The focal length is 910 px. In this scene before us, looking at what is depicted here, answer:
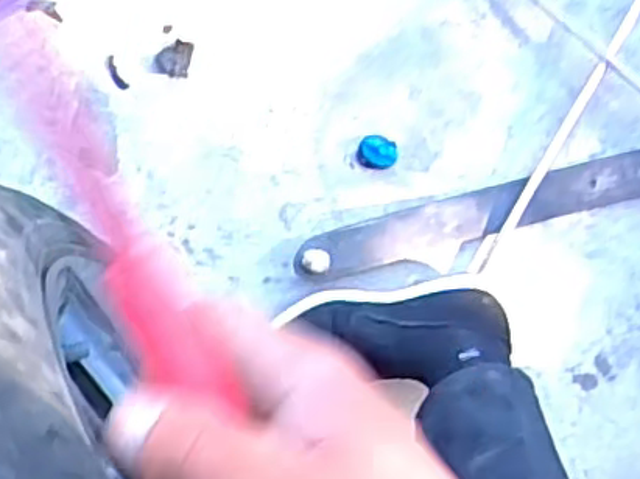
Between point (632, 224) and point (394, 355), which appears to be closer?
point (394, 355)

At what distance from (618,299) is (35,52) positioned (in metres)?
0.703

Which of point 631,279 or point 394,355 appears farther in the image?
point 631,279

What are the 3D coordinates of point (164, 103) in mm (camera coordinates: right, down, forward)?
(-165, -145, 963)

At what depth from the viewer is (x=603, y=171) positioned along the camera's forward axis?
1043mm

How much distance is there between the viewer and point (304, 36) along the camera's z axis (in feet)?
3.186

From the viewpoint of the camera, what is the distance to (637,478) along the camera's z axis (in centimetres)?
106.0

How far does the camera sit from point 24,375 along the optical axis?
1.302ft

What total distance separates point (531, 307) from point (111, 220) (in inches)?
18.54

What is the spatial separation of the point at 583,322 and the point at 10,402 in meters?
0.784

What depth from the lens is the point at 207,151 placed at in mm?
960

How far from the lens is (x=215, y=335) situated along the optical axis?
263 mm

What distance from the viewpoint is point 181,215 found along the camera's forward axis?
37.95 inches

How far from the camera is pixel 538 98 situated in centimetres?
103.4

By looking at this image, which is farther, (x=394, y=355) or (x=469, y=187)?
(x=469, y=187)

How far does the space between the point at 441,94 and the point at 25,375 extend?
0.705 metres

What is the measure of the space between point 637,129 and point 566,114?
0.321ft

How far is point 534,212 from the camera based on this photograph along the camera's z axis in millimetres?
1025

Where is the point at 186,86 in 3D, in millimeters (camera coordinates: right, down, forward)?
(-142, -163, 963)

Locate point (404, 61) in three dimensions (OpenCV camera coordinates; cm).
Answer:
(9.2, -19.5, 99.8)

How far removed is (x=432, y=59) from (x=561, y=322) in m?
0.327
